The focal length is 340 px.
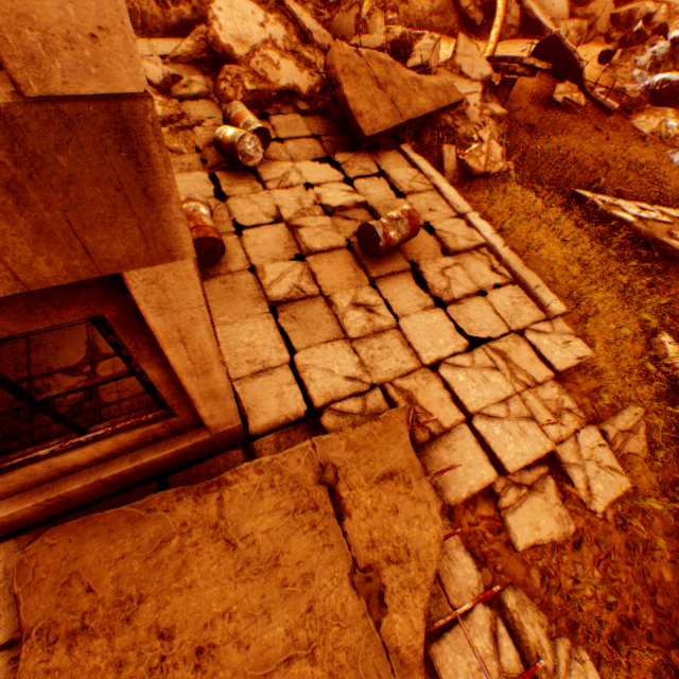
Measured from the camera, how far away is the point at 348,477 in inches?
131

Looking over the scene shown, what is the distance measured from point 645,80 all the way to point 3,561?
21.2 m

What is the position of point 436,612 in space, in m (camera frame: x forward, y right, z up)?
(3.34, 0.95, -2.69)

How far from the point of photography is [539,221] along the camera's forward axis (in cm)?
732

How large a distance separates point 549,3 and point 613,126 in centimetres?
804

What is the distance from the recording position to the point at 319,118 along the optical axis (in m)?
8.04

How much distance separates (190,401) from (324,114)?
7.88m

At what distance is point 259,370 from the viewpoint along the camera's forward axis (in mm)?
4301

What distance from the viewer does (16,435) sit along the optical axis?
10.4 ft

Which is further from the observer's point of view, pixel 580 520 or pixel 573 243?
pixel 573 243

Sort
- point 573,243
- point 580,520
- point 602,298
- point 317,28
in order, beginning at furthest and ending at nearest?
point 317,28, point 573,243, point 602,298, point 580,520

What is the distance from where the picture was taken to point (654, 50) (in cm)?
1327

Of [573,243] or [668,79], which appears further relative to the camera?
[668,79]

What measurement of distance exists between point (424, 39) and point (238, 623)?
490 inches

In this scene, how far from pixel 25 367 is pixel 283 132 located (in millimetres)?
6557

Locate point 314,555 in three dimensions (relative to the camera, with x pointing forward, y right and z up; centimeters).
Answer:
(296, -22, -188)

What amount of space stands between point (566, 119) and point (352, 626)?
1493cm

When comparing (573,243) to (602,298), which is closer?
(602,298)

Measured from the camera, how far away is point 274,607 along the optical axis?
271 cm

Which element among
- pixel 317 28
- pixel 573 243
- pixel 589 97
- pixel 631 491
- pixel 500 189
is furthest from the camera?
pixel 589 97

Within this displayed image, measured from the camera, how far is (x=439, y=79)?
831cm

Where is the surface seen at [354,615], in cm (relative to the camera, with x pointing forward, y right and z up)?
(276, 13, -225)

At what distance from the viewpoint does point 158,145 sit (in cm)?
112
